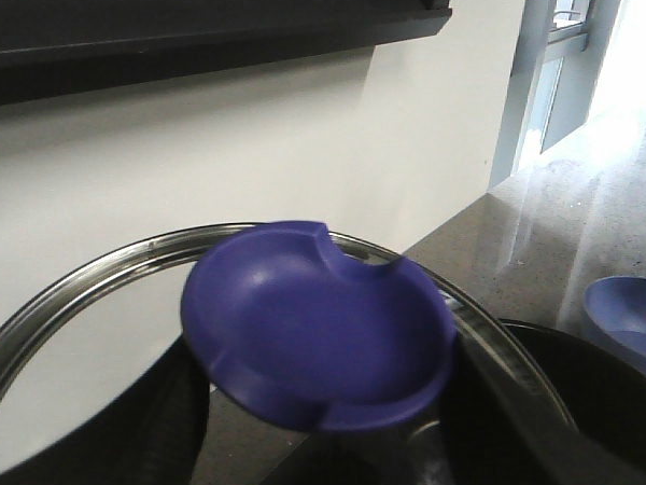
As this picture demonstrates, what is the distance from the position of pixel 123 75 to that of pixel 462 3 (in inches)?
18.96

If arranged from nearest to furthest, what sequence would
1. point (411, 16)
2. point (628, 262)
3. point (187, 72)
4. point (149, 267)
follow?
point (149, 267), point (187, 72), point (411, 16), point (628, 262)

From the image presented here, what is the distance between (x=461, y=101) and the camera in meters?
0.704

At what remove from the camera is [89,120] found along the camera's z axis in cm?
31.8

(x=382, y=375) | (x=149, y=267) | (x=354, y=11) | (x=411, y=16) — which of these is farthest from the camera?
(x=411, y=16)

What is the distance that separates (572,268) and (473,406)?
2.271ft

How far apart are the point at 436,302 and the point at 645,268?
28.45 inches

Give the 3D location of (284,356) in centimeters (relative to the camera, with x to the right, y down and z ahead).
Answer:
(-0.8, 2.3, 11.1)

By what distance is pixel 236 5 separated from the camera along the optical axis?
30.6 centimetres

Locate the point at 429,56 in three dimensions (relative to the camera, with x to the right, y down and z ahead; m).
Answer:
(0.120, -0.211, 0.595)

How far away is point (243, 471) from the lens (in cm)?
41.6

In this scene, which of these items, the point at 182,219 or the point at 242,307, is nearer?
the point at 242,307

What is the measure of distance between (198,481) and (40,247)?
0.297m

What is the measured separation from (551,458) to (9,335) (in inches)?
5.68

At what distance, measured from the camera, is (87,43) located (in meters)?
0.236

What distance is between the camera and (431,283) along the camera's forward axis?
12.7cm

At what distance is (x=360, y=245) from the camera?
21.3cm

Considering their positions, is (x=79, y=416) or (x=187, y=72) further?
(x=79, y=416)

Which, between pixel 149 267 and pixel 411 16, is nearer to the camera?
pixel 149 267

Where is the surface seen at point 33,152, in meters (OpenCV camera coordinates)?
(-0.161, -0.050, 0.299)

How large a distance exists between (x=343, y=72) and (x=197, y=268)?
41.1 centimetres

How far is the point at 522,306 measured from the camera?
62.9 centimetres

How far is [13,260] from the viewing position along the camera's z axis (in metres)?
0.309
